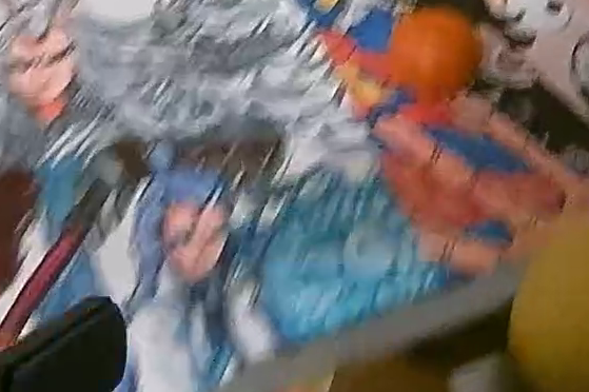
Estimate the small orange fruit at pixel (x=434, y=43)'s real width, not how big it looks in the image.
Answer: 3.4 centimeters.
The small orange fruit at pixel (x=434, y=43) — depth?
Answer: 27.9 centimeters.
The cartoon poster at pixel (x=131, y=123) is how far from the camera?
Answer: 28.4 centimeters.
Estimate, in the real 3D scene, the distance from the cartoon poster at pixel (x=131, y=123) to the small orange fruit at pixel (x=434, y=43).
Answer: 11.7 centimeters.
